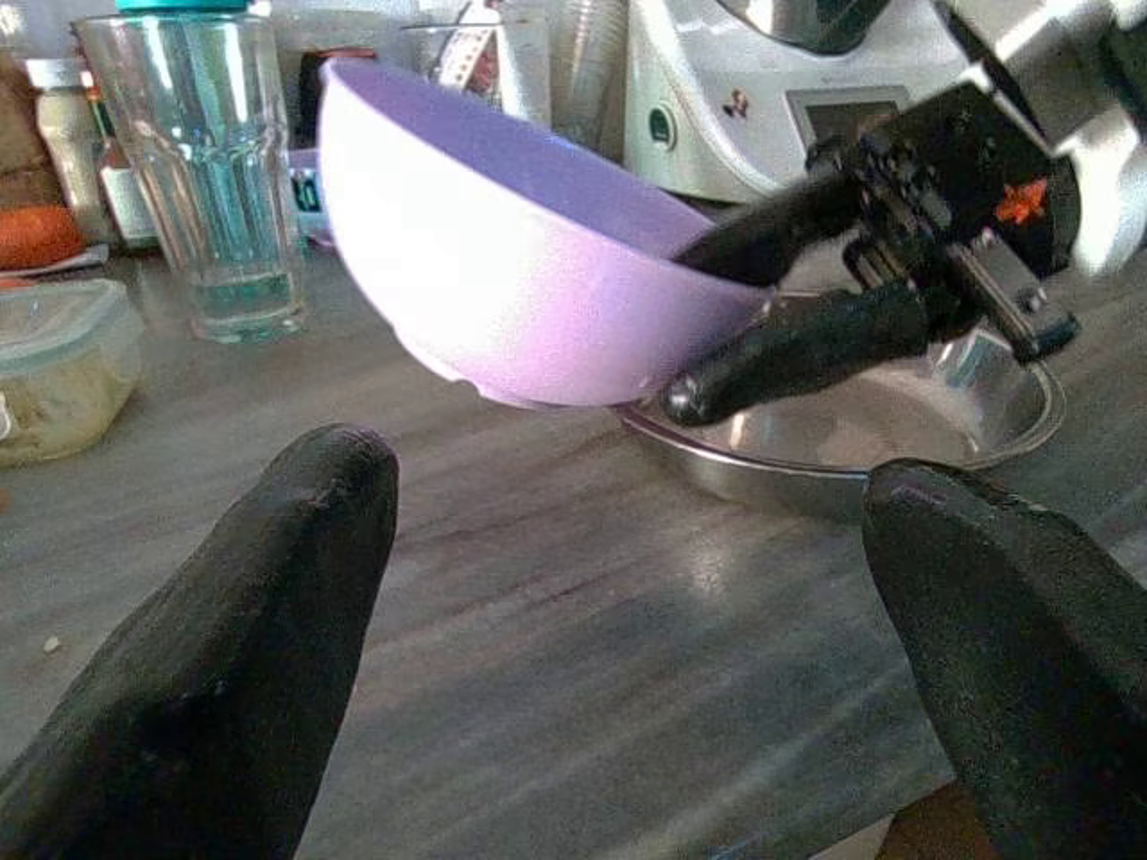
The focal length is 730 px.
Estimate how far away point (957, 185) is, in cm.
18.3
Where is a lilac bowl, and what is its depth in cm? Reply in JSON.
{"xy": [508, 249], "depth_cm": 15.4}
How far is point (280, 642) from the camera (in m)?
0.063
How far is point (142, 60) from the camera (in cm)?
30.6
